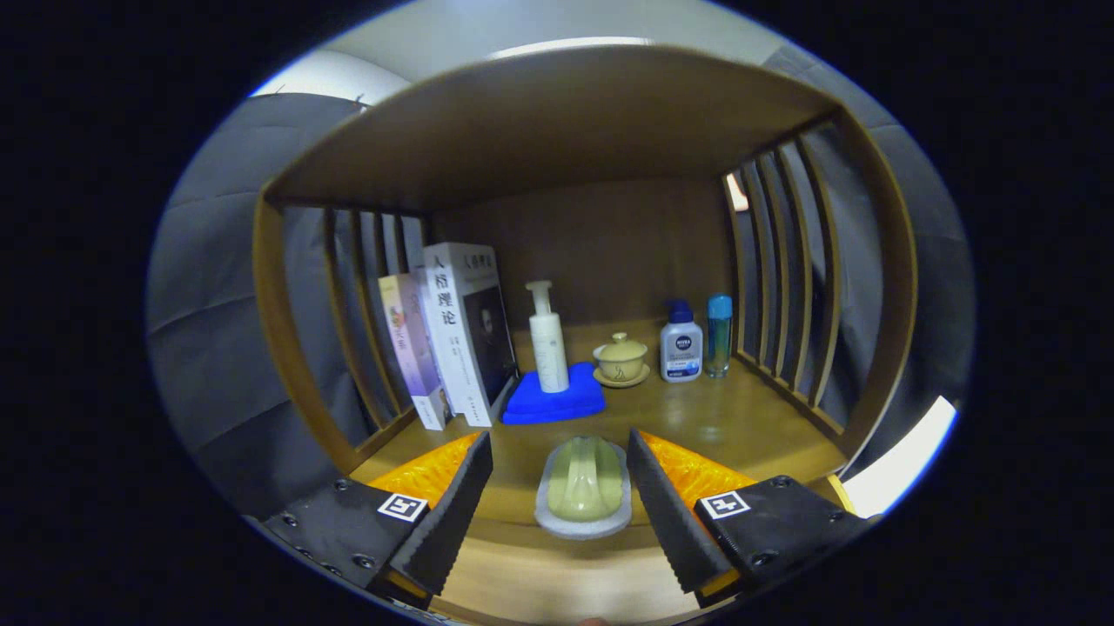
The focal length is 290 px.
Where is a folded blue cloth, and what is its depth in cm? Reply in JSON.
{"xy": [558, 402], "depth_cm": 35.4}
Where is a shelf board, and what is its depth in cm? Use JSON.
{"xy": [549, 122], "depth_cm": 19.5}
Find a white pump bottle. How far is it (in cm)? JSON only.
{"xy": [547, 340], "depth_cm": 39.0}
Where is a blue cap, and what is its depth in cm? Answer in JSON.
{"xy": [681, 312], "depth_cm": 37.9}
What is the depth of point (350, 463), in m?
0.224
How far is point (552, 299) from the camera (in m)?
0.484
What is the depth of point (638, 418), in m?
0.329
